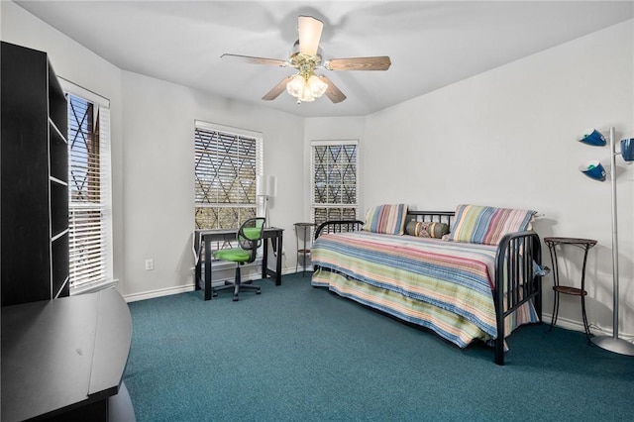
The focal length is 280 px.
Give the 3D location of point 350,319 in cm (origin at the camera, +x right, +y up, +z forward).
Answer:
(30, -97, 254)

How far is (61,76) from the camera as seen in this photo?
2307mm

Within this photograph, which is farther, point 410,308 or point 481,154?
point 481,154

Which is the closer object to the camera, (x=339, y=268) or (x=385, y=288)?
(x=385, y=288)

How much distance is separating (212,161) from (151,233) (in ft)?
3.62

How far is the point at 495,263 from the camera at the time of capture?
1.88 m

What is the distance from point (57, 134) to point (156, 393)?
5.08 ft

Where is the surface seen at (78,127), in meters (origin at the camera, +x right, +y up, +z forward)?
(-2.13, 0.75, 2.54)

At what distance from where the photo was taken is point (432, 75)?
9.89 feet

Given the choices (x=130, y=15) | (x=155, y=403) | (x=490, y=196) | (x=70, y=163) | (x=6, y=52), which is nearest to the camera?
(x=6, y=52)

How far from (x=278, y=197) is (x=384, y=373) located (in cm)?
287

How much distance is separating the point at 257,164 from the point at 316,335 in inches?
99.6

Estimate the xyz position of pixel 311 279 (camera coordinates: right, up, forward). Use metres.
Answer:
(-0.07, -0.91, 3.74)

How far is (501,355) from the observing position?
1795 mm

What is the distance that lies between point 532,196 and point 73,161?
13.5 feet

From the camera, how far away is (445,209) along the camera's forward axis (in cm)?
333

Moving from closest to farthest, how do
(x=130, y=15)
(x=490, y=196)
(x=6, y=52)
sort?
(x=6, y=52) → (x=130, y=15) → (x=490, y=196)

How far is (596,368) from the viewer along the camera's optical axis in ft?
5.78

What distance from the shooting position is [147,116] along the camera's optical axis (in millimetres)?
3068

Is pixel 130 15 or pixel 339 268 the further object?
pixel 339 268

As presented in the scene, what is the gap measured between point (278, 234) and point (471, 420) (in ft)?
8.96

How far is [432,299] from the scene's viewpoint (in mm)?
2160

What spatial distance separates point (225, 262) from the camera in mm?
3621
